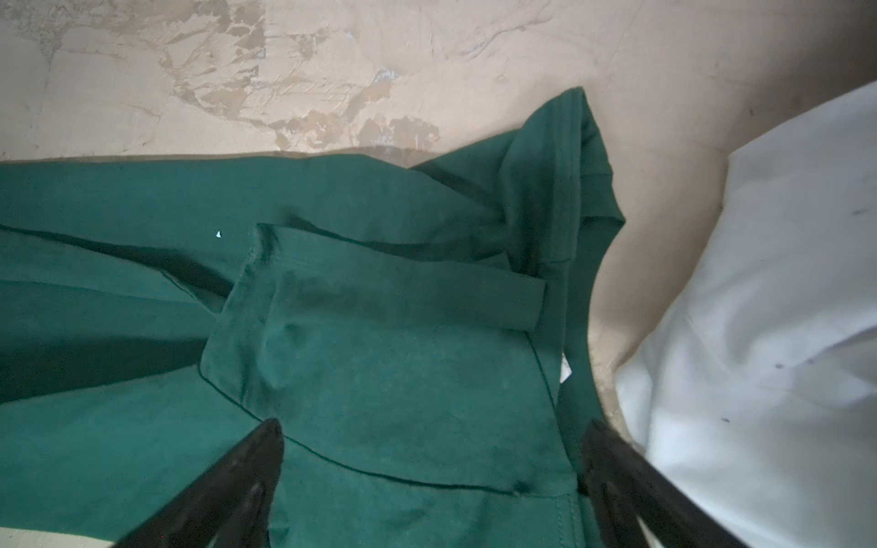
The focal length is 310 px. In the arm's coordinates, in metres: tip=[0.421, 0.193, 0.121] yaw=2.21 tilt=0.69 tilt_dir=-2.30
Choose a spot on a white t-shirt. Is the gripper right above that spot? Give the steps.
White t-shirt: at (782, 284)
Spot straight below the gripper: (456, 393)
Error right in the image ~ 0.132 m
Error up in the image ~ 0.049 m
Image right, in the arm's axes = (cos(yaw), sin(yaw)) = (cos(2.21), sin(2.21)) = (-0.597, 0.803)
Image up, in the arm's axes = (-sin(yaw), cos(yaw)) = (-0.803, -0.597)
Move = error right * image right + error up * image up = 0.132 * (-0.597, 0.803) + 0.049 * (-0.803, -0.597) = (-0.118, 0.077) m
Goal = tip + move = (0.421, 0.193) + (-0.118, 0.077) = (0.303, 0.270) m
Distance to move = sqrt((-0.118)**2 + 0.077**2) = 0.141 m
Lined up (within 0.02 m)? 0.141 >= 0.02, so no
